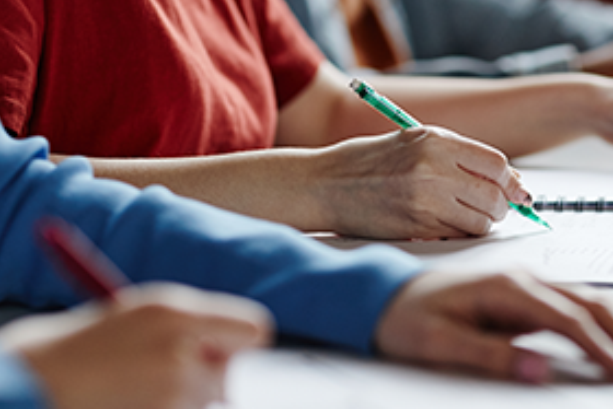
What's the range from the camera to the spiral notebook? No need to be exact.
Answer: 48 inches.
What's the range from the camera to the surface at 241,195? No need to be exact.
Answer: 42 inches.
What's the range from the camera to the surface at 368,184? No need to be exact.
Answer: 42 inches.
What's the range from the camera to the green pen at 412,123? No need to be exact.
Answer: 45 inches.
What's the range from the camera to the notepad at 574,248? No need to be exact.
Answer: 42 inches.
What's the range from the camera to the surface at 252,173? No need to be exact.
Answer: 42 inches.
